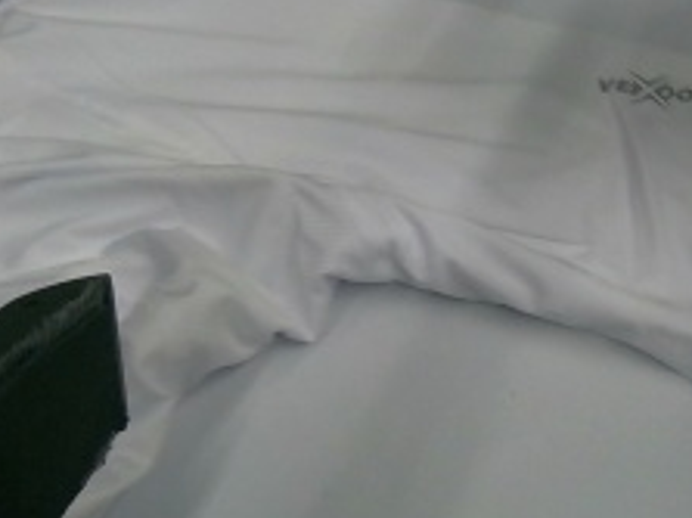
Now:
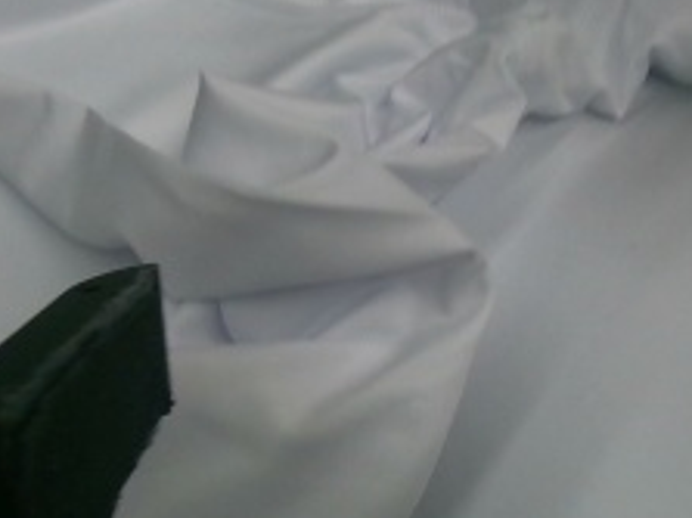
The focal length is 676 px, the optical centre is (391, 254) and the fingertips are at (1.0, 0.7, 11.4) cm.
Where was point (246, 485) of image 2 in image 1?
out of view
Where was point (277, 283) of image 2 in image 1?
out of view
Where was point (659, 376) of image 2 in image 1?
out of view
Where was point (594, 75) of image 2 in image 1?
[277, 311]
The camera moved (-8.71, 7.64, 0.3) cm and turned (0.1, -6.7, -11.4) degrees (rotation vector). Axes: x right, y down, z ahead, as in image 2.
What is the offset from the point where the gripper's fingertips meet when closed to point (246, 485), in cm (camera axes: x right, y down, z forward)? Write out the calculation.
In image 1: out of view, so can't triangulate
Depth by eye ≈ 15.4 cm
Right of the camera = (x - centre x) * depth / focal length = (246 - 391) * 15.4 / 676 = -3.3 cm
Down from the camera = (y - centre y) * depth / focal length = (485 - 254) * 15.4 / 676 = 5.3 cm
From the fingertips = (right, down, depth) - fingertips = (-3.3, 5.3, 15.4) - (1.0, 0.7, 11.4) = (-4.3, 4.6, 4.0) cm
Between the fingers? no
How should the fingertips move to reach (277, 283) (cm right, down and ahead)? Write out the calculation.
In image 1: out of view, so can't triangulate
Depth by eye ≈ 17.5 cm
Right of the camera = (x - centre x) * depth / focal length = (277 - 391) * 17.5 / 676 = -3.0 cm
Down from the camera = (y - centre y) * depth / focal length = (283 - 254) * 17.5 / 676 = 0.8 cm
From the fingertips = (right, down, depth) - fingertips = (-3.0, 0.8, 17.5) - (1.0, 0.7, 11.4) = (-4.0, 0.1, 6.1) cm
Between the fingers? no
